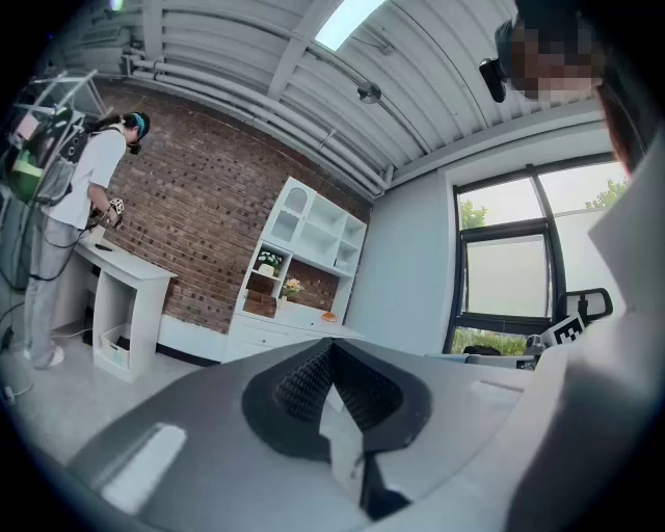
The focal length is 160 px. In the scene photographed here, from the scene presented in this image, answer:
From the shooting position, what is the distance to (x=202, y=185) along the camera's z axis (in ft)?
3.77

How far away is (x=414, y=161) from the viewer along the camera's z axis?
177.8 centimetres

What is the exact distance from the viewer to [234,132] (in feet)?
4.21

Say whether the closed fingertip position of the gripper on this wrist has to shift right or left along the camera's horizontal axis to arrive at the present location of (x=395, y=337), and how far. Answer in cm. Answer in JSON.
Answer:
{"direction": "right", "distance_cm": 59.5}

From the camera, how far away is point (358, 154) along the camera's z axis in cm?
195.1

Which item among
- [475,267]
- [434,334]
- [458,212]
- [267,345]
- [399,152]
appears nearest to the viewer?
[267,345]

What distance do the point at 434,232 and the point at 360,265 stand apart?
104.6cm

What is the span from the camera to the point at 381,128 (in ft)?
4.82

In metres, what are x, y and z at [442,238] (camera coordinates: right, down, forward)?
(1.052, -0.230, 1.318)

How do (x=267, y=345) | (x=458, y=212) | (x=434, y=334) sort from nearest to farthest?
(x=267, y=345)
(x=434, y=334)
(x=458, y=212)

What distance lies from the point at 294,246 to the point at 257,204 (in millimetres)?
653

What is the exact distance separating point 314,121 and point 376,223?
5.330 feet

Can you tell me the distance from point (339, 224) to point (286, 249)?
70.2 centimetres

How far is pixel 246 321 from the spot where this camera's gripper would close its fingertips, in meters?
0.88

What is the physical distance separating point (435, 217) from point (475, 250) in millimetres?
545

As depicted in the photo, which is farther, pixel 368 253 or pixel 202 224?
pixel 368 253

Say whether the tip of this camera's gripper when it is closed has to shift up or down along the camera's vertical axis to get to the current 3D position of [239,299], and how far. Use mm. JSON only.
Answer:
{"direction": "down", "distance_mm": 228}

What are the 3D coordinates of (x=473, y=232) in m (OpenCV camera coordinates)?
(1.445, -0.310, 1.276)

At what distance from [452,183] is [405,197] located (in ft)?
2.11

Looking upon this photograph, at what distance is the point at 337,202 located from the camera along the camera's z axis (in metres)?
2.02

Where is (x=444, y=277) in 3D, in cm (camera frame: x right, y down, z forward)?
(97.3, 13.6, 119.4)

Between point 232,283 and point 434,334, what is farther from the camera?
point 232,283

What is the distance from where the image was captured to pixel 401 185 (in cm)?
205.7

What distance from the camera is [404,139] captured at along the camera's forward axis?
1543mm

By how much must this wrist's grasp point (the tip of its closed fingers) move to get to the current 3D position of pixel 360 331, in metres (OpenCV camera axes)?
(0.312, 0.756, 1.605)

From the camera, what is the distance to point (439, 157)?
145.9cm

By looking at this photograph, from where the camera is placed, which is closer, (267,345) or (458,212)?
(267,345)
